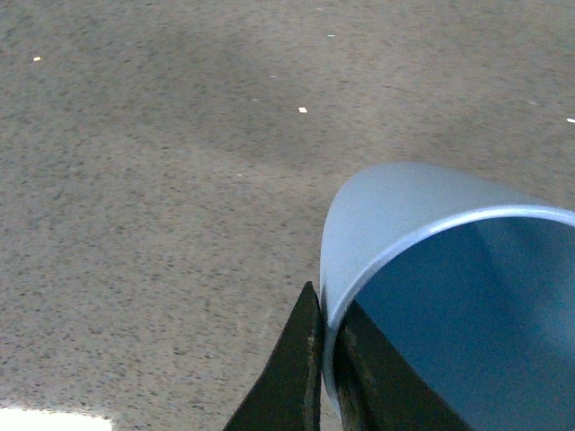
How much farther the spot at pixel [506, 56] is than the spot at pixel [76, 195] from the camera: 5.6cm.
In terms of distance to the camera, between the spot at pixel [323, 325] and the spot at pixel [101, 400] the larger belongs to the spot at pixel [101, 400].
The actual distance between the spot at pixel [76, 195] and the spot at pixel [506, 56] is close to 38.2cm.
The spot at pixel [40, 234] and the spot at pixel [283, 117] are 20.3cm apart.
The estimated distance from the spot at pixel [101, 400] to the spot at pixel [107, 129] is 20.0cm.
The depth of the spot at pixel [107, 129] is 27.3cm.
